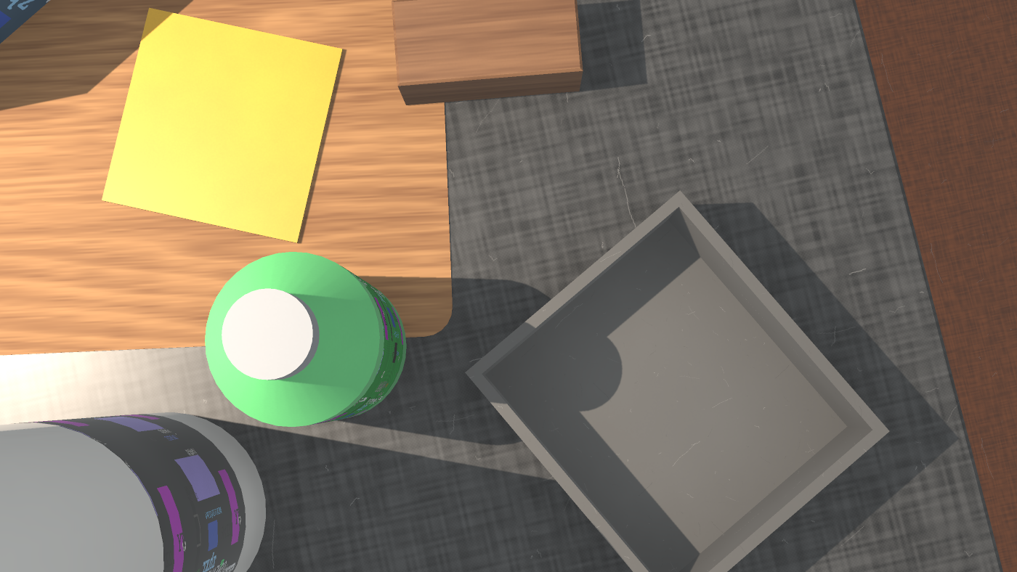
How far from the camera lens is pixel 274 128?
56.1cm

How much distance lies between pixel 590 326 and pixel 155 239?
0.198m

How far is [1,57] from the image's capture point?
22.36 inches

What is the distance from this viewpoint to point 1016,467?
1.308 metres

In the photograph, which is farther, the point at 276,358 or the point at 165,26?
the point at 165,26

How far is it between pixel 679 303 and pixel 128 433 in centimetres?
24.2

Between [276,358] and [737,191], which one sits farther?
[737,191]

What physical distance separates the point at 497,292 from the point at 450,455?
75mm

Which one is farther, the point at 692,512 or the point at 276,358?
the point at 692,512

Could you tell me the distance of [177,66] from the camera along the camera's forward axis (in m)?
0.564

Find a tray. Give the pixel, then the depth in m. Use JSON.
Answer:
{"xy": [676, 398], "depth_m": 0.549}

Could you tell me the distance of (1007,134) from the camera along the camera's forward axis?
4.383 ft

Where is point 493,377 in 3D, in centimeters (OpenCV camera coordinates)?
(-0.7, 4.0, 55.1)

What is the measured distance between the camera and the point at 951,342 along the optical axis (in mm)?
1320

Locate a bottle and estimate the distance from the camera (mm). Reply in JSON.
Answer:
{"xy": [303, 341], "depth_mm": 411}

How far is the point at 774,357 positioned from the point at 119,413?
29.0 centimetres

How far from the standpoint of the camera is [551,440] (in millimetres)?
548

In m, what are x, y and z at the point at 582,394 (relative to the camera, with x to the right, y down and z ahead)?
(0.032, 0.048, 0.550)

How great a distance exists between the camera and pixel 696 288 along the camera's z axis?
1.813 feet
